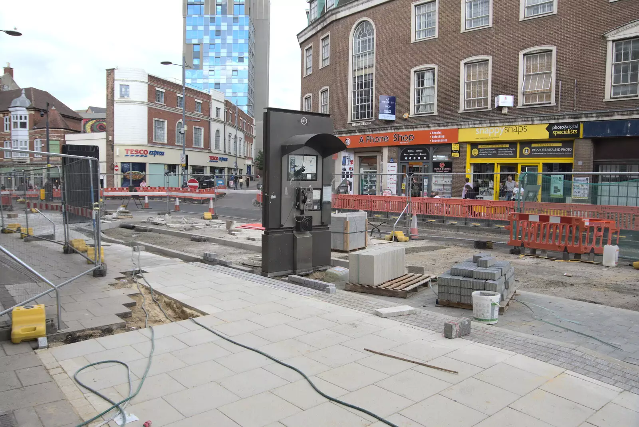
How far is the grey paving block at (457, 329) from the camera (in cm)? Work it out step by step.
Opposite edges: (443, 329), (470, 329)
Real size ≈ 33.3 cm
Size in the image = 470 - 443 = 27 px
Focal length ≈ 450 px
Distance from the camera = focal length * real size / size in the image = 450 * 33.3 / 27 = 555.0 cm
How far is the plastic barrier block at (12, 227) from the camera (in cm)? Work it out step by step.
Opposite edges: (2, 229), (21, 227)
Real size ≈ 38.8 cm
Size in the image = sqrt((21 - 2)^2 + (229 - 227)^2) = 19 px
Distance from the camera = focal length * real size / size in the image = 450 * 38.8 / 19 = 918.9 cm
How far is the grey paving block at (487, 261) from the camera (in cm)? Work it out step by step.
Opposite edges: (476, 262), (496, 260)
Real size ≈ 32.3 cm
Size in the image = sqrt((496 - 476)^2 + (262 - 260)^2) = 20 px
Distance from the camera = focal length * real size / size in the image = 450 * 32.3 / 20 = 726.7 cm
